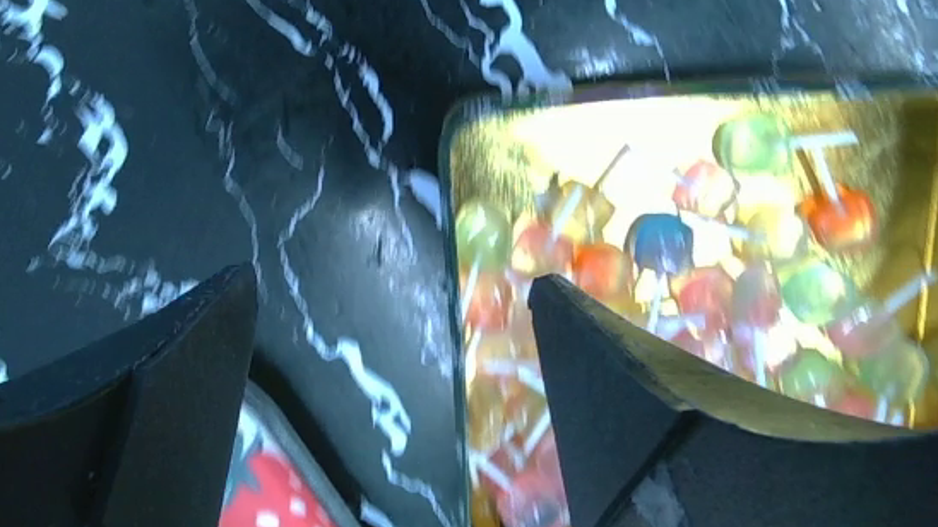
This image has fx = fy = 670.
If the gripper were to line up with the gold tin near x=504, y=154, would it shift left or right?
right
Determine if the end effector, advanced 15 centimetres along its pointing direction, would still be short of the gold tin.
nope
